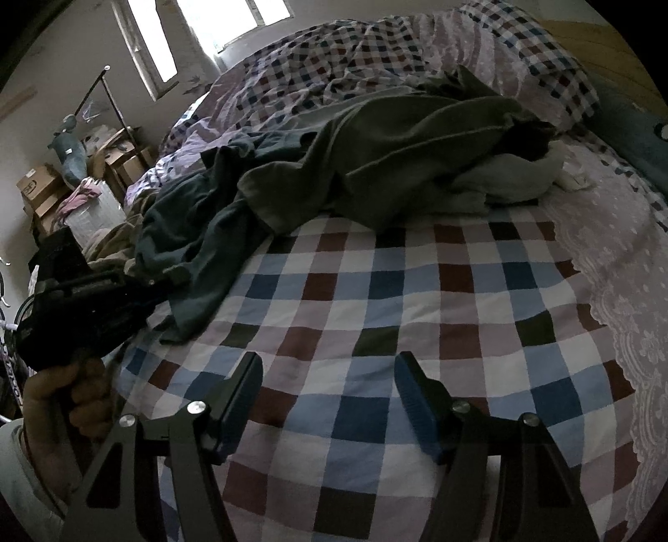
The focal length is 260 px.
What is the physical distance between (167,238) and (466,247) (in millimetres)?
307

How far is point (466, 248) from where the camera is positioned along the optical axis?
0.567 feet

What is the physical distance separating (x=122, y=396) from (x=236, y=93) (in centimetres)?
84.1

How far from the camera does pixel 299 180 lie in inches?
8.94

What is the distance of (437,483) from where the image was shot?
77mm

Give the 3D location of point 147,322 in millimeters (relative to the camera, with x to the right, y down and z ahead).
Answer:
(-183, 35, 210)

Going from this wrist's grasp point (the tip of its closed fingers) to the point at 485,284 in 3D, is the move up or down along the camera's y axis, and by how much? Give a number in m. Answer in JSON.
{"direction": "up", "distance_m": 0.040}

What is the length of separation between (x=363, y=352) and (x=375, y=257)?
0.265 ft

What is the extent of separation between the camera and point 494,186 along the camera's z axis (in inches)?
6.71

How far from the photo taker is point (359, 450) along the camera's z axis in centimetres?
9.9

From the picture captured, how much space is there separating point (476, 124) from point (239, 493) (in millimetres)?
298

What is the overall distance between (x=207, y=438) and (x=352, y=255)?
0.17 meters

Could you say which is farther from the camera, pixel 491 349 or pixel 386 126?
pixel 386 126

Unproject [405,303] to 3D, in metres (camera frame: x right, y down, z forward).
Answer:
(0.049, 0.010, 0.161)

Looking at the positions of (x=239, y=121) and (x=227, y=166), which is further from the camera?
(x=239, y=121)

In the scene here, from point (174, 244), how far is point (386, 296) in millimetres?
242

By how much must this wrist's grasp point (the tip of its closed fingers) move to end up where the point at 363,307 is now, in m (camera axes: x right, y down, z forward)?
(0.022, -0.024, 0.040)

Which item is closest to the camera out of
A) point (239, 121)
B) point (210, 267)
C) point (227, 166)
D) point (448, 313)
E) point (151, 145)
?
point (448, 313)

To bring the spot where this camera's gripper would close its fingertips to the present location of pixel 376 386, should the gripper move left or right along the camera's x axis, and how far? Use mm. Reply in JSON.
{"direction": "right", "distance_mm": 23}

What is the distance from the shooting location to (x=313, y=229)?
24.1 centimetres

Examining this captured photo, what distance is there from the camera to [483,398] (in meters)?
0.10

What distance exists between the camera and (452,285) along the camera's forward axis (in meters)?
0.16

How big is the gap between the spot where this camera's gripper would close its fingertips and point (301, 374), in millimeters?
24

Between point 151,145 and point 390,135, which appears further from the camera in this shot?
point 151,145

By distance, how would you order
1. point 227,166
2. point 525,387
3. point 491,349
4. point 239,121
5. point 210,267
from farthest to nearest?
point 239,121 > point 227,166 > point 210,267 > point 491,349 > point 525,387

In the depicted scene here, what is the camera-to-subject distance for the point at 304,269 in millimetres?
211

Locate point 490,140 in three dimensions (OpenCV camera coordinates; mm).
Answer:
(128, -119, 150)
